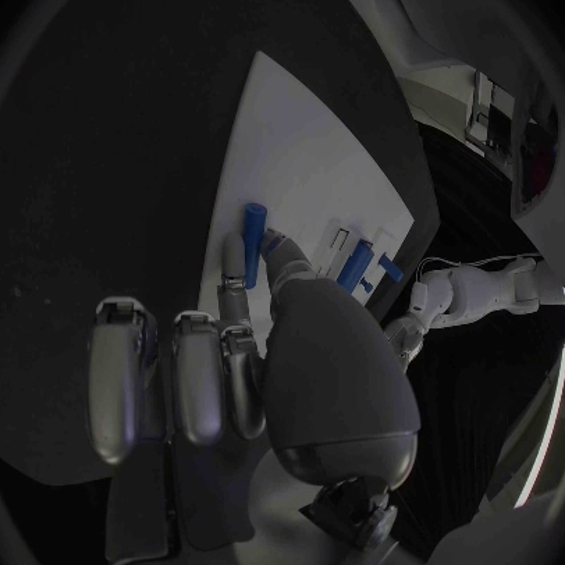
Report the depth value at pixel (171, 120). A rough figure will do. -> 7 cm
Report the depth value at pixel (351, 234). A rough figure will do. -> 19 cm
Report the depth value at pixel (134, 191). A rough figure will do. -> 8 cm
Report the depth value at pixel (180, 292). A rough figure will do. -> 13 cm
